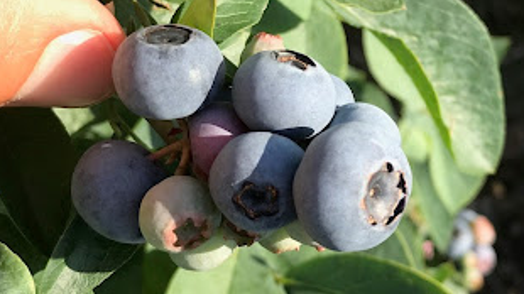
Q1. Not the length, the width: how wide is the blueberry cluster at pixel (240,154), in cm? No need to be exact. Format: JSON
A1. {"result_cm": 4}

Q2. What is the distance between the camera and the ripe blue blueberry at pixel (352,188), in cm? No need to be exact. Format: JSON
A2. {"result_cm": 17}

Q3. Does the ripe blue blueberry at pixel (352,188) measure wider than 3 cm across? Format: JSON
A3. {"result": false}

